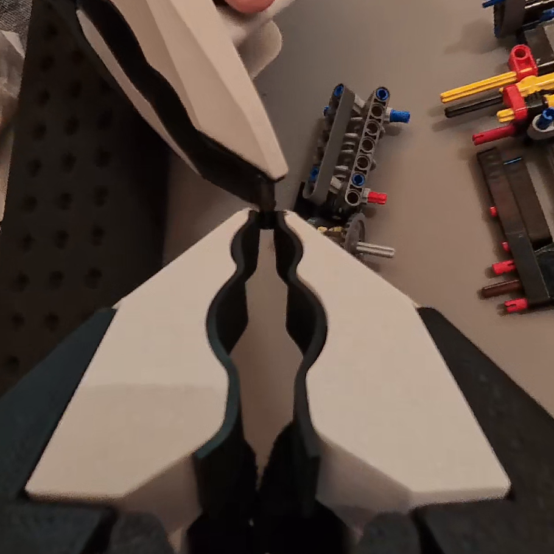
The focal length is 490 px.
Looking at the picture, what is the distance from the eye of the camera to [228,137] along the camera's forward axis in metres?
0.14

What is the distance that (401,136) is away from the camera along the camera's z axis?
0.23m

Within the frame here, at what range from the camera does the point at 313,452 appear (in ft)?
0.23

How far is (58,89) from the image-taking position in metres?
0.27

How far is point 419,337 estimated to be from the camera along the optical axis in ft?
0.29

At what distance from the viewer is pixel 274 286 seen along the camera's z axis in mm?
235

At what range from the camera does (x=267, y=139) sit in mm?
138

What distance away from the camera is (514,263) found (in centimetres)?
19.8

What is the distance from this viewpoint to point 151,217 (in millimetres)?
248
